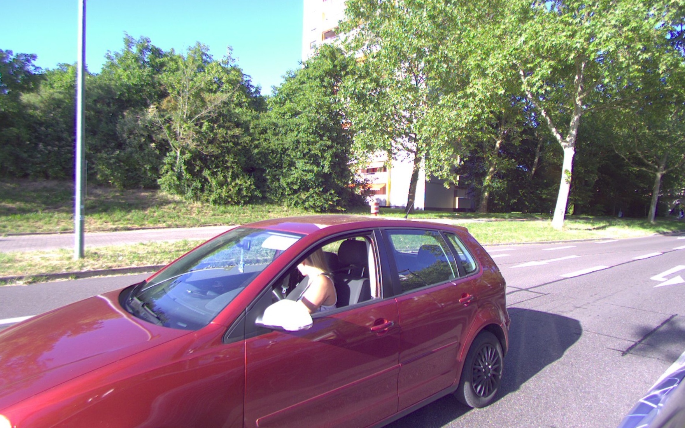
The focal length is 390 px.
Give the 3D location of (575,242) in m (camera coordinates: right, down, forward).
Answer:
(10.70, 1.26, 17.76)

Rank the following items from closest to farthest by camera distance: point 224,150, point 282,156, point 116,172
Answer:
point 116,172 < point 224,150 < point 282,156

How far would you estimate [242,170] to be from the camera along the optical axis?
828 inches

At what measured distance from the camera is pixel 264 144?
21832mm

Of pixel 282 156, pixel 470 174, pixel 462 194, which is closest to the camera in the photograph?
pixel 282 156

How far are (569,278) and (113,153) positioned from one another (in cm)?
1956

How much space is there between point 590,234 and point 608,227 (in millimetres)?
7085

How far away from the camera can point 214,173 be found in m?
20.3

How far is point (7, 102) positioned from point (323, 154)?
14598 millimetres

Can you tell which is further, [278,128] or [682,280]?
[278,128]

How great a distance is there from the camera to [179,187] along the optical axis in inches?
750

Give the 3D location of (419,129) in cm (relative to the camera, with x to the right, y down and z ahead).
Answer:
(464, -493, 2328)

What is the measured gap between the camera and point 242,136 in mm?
20778

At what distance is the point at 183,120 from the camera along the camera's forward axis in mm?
19190

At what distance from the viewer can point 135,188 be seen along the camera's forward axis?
18914 mm

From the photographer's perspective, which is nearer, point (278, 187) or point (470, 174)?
point (278, 187)

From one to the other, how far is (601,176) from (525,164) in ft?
39.6

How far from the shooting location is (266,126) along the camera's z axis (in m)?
22.7

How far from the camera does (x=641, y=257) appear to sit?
12.7m

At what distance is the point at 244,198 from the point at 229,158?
216cm

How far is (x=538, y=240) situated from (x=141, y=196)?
18.6 metres

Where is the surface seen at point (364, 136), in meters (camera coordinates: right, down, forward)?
(1.19, -4.14, 21.34)

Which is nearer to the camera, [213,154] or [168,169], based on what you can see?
[168,169]
